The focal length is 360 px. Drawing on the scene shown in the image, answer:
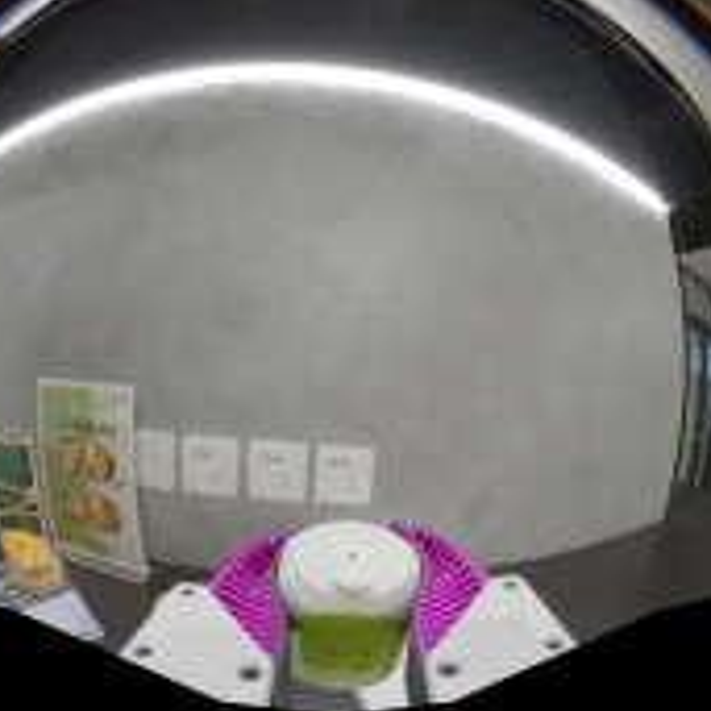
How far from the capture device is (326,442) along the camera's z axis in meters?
0.530

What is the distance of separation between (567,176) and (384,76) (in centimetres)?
45.5

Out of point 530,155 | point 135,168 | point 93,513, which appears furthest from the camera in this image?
point 530,155

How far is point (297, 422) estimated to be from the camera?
0.525 m

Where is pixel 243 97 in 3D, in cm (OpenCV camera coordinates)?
(-20.5, -50.4, 54.1)

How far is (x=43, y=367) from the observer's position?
45.7 cm

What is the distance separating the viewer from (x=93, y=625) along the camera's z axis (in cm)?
25.1

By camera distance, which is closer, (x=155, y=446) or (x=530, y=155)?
(x=155, y=446)

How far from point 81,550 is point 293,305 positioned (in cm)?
55.3

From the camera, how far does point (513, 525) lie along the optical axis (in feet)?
1.892

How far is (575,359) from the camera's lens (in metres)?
0.614

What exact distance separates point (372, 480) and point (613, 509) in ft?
1.990

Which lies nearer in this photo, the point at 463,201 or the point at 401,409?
the point at 401,409

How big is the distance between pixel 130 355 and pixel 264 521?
0.335 m

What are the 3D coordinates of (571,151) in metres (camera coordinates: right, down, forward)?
(0.535, -0.513, 0.661)

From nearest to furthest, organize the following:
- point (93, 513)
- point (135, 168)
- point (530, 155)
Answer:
point (93, 513), point (135, 168), point (530, 155)

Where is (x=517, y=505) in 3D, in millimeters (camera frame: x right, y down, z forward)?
(302, 267, 579)

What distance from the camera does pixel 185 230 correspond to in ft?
1.686

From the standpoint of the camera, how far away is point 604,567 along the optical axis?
49.0 centimetres

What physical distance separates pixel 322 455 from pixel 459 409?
0.230 m

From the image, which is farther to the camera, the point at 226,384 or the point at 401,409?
the point at 401,409

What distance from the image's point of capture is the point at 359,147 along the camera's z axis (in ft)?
1.863

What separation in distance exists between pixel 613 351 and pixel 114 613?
39.57 inches
